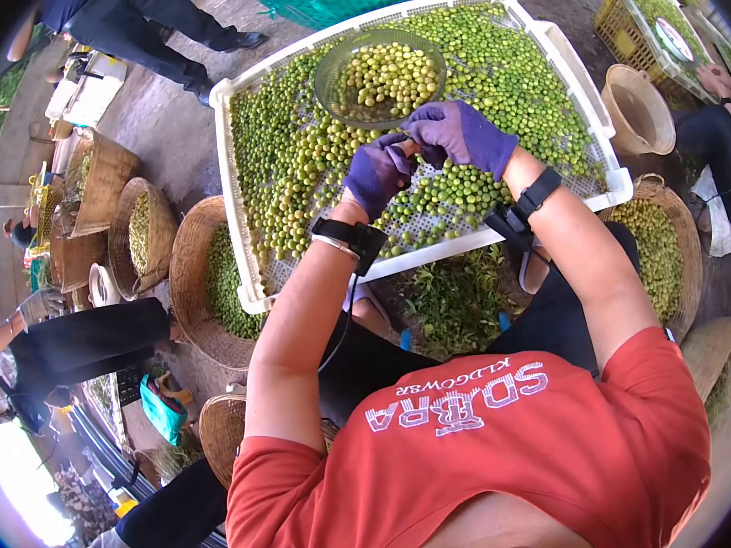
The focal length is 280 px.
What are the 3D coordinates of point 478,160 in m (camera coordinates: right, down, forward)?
(0.131, -0.133, 0.290)

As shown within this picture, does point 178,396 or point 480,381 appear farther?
point 178,396

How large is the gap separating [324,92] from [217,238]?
0.66 metres

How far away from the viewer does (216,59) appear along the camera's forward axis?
96.0 cm

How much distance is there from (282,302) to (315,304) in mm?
38

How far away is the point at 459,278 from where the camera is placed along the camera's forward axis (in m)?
0.75

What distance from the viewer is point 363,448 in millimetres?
210

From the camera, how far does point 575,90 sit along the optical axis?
34.5cm

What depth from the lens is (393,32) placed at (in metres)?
0.44

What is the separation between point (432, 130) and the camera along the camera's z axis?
0.30m

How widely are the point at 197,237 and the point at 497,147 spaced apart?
3.220 feet

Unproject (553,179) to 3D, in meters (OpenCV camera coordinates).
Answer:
(0.204, -0.103, 0.242)

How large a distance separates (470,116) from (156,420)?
5.378 feet

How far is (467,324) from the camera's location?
749 mm

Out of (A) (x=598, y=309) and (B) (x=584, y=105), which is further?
(B) (x=584, y=105)

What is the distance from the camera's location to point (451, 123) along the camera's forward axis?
0.925ft

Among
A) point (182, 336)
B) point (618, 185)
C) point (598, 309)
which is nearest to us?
point (598, 309)

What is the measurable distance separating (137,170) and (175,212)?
427 mm

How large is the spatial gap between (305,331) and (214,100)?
64.2cm

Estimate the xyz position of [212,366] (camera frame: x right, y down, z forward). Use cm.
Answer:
(-66.6, 40.3, 103.9)

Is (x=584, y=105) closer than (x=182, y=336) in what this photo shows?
Yes

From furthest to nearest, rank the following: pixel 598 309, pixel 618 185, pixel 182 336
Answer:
pixel 182 336 > pixel 618 185 > pixel 598 309

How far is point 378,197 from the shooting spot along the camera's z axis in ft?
1.09
